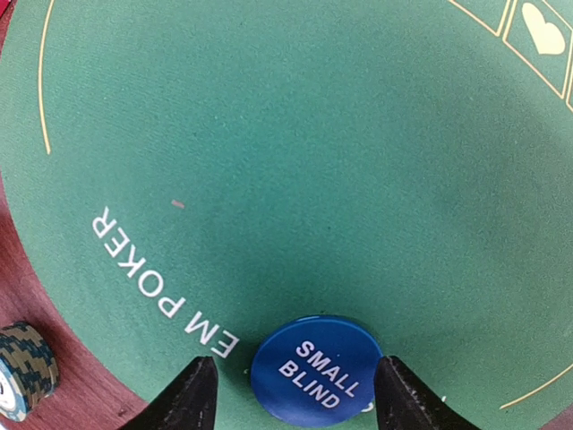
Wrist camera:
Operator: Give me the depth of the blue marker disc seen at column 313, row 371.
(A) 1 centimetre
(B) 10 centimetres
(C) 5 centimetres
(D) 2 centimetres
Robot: B
